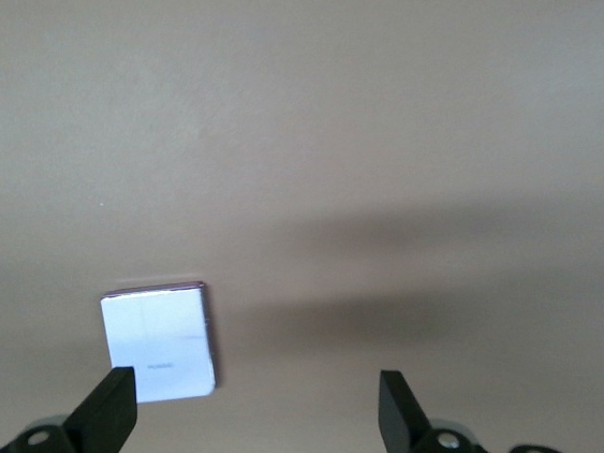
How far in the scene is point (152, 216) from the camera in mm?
308

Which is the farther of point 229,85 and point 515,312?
point 515,312

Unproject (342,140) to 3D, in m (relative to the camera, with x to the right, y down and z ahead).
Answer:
(0.029, -0.062, 0.301)

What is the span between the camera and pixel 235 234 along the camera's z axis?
31.0 centimetres

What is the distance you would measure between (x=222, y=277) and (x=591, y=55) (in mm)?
307

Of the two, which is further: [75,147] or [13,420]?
[13,420]

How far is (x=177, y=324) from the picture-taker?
0.30m

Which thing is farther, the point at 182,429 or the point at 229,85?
the point at 182,429

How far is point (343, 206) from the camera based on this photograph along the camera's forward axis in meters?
0.31

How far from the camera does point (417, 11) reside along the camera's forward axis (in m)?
0.29

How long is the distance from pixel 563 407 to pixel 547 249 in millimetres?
128

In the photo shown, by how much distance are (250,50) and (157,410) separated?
287 mm

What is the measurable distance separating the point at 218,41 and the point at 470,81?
0.18 meters

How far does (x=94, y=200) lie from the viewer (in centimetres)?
30.5

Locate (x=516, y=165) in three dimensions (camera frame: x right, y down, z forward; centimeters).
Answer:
(15.5, -4.4, 30.4)

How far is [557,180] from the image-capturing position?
30.5 cm

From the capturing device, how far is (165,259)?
31.2 cm

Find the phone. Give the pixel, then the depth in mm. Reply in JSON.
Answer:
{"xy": [160, 340], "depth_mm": 303}
